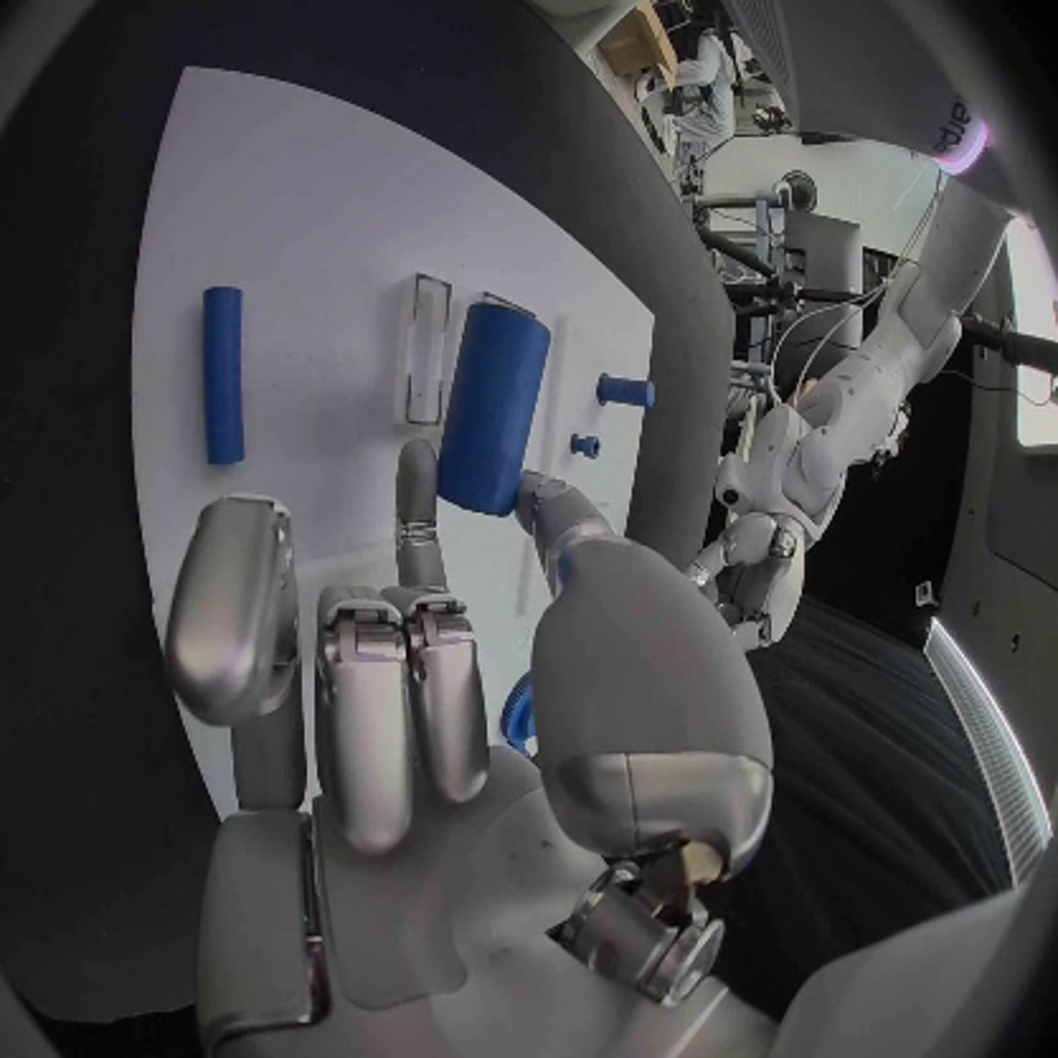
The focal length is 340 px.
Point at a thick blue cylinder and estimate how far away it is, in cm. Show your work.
Position in the image: (493, 407)
Edge pixels: (450, 398), (532, 416)
Size in pixels = sqrt((532 - 450)^2 + (416 - 398)^2) = 84 px
Actual size: about 3.0 cm
Distance from the camera = focal length * actual size / size in pixels = 340 * 3.0 / 84 = 12.1 cm
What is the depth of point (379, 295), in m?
0.13
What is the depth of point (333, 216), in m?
0.11
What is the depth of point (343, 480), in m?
0.15
